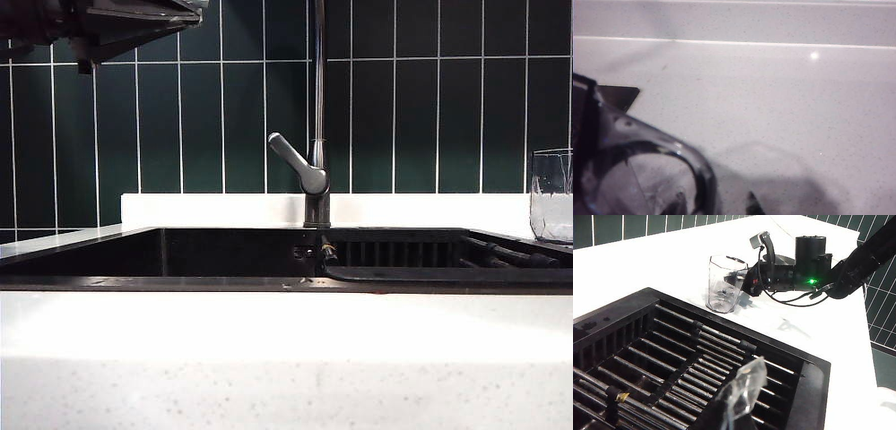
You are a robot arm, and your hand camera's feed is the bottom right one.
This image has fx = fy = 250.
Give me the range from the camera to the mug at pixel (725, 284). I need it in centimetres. The depth is 48.6cm.
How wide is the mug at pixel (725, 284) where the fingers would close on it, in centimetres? The mug at pixel (725, 284): about 6.4cm.
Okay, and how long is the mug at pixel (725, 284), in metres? It's about 0.116m long.
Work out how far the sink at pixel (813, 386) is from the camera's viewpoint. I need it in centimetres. Looks like 38.7cm.
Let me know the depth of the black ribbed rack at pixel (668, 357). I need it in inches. Roughly 18.6in from the viewpoint.
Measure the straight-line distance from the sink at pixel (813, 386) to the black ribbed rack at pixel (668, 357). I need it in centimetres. Somewhere around 26.5cm.
